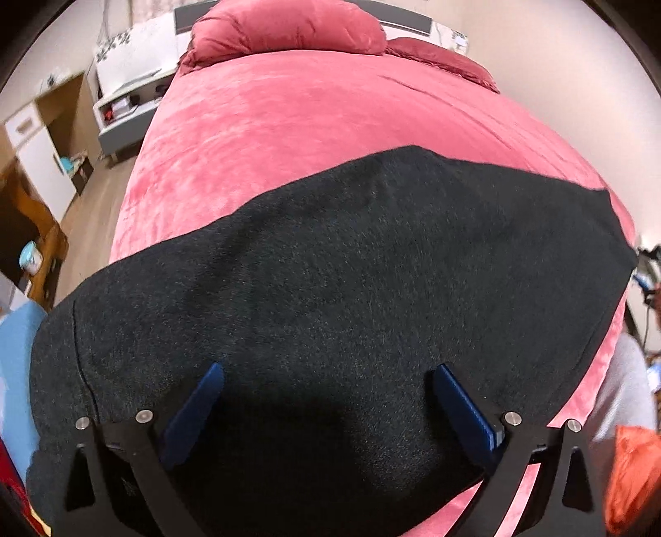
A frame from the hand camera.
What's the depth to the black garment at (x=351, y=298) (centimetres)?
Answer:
Around 14.0cm.
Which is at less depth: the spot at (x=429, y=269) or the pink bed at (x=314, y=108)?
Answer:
It's the spot at (x=429, y=269).
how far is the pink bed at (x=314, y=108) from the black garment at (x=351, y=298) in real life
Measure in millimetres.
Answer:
My estimate is 313mm.
